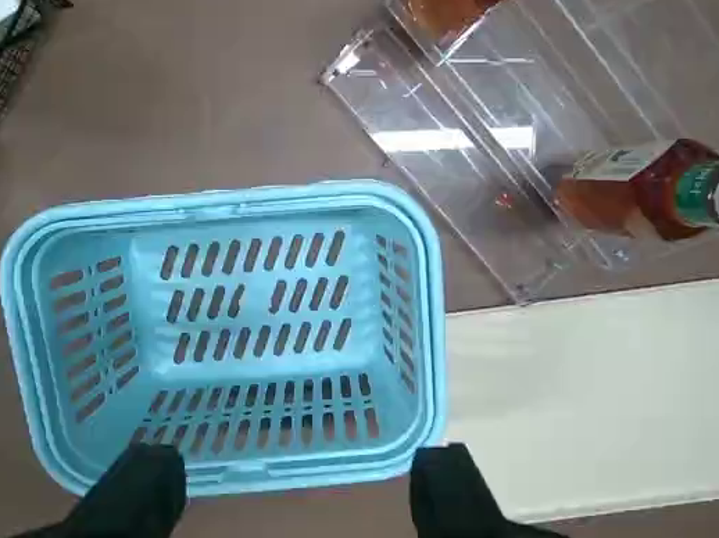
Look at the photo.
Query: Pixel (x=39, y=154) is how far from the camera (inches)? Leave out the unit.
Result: 20.9
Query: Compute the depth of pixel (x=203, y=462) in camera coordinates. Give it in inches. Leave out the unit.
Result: 16.6
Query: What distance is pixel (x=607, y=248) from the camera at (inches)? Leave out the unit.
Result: 23.0
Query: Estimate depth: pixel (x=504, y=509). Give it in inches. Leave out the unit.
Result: 24.6
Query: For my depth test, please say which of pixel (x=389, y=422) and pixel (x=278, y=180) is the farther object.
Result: pixel (x=278, y=180)
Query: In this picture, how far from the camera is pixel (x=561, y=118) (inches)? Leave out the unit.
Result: 22.0
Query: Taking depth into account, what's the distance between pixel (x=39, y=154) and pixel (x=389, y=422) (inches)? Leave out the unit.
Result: 17.1
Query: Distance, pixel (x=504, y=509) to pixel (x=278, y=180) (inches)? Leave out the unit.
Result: 18.0
